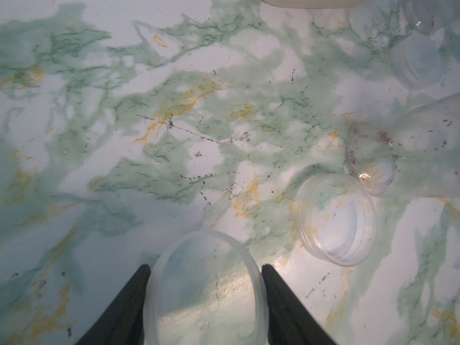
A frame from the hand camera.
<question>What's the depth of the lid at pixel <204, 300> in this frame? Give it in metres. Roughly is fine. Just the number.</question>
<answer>0.13</answer>
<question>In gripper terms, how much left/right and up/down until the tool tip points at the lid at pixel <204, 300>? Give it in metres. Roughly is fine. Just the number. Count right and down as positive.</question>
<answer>(+0.00, +0.04)</answer>
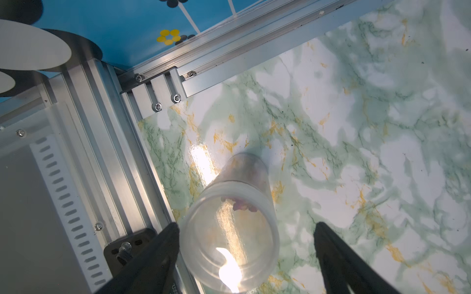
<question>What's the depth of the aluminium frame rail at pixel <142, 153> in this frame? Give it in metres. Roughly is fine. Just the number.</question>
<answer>0.22</answer>
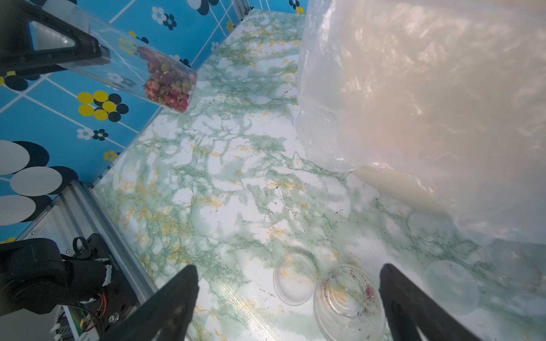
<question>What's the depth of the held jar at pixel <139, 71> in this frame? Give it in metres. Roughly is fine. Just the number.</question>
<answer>0.22</answer>
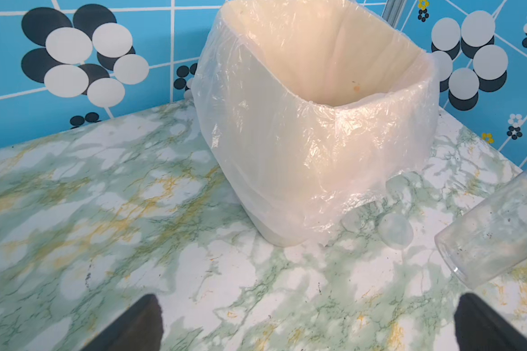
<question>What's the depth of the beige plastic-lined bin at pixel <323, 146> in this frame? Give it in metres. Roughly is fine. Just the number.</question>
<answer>0.25</answer>
